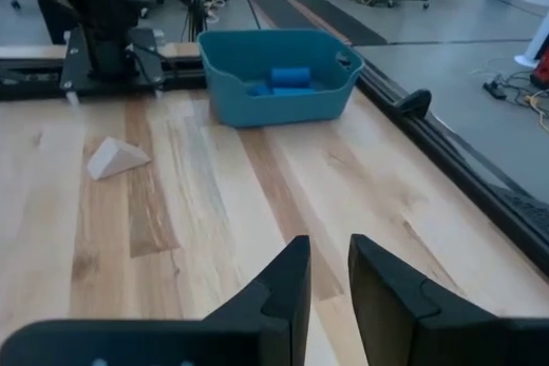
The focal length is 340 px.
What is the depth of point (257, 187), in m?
0.368
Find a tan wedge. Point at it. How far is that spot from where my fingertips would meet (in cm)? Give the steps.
Where the fingertips would meet: at (331, 248), depth: about 10.9 cm
Tan wedge: at (114, 158), depth: about 35.1 cm
Forward = object depth - fingertip depth = 35.1 - 10.9 = 24.2 cm
Right of the fingertips: about -20.0 cm
Down from the fingertips: about -5.1 cm
Straight-line distance = sqrt(forward^2 + right^2 + down^2) = sqrt(24.2^2 + (-20.0)^2 + (-5.1)^2) = 31.8 cm
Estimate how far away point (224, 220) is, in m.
0.327
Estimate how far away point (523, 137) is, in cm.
219.0
